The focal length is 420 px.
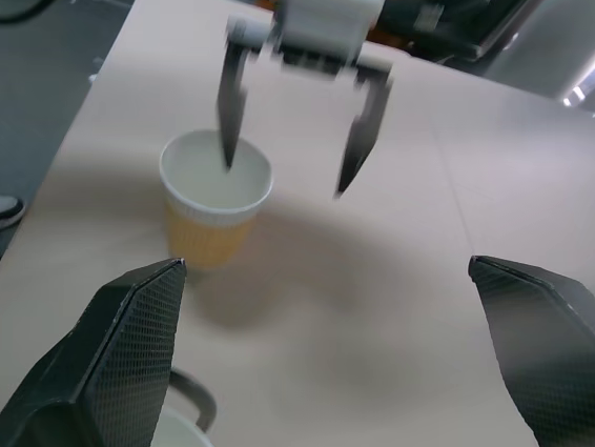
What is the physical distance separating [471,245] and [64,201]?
388 mm

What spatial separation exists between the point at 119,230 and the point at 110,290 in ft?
0.864

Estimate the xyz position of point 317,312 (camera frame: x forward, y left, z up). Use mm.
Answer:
(327, -16, -71)

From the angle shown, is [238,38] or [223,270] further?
[223,270]

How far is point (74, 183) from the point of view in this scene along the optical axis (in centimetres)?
33.2

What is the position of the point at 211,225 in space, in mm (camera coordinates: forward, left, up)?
(266, 55, -1)

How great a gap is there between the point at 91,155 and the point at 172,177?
5.35 inches

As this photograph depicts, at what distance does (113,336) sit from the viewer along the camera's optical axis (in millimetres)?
64

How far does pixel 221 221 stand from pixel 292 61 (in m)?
0.104

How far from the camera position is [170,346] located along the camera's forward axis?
9.1 cm

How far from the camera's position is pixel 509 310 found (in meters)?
0.085

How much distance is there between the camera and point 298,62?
0.228m

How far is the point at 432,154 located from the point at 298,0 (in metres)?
0.377

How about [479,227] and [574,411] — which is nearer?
[574,411]

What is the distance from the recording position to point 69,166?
0.343 meters

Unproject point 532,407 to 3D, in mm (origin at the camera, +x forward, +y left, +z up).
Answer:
(77, -44, -34)

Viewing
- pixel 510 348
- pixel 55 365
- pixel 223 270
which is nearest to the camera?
pixel 55 365

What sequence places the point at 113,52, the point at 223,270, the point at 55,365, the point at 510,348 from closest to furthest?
the point at 55,365
the point at 510,348
the point at 223,270
the point at 113,52

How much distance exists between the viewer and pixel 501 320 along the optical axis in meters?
0.088

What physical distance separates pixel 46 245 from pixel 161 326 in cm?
25.8

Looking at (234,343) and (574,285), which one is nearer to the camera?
(574,285)

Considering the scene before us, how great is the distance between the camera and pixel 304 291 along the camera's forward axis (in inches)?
13.17

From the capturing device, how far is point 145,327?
0.075 metres
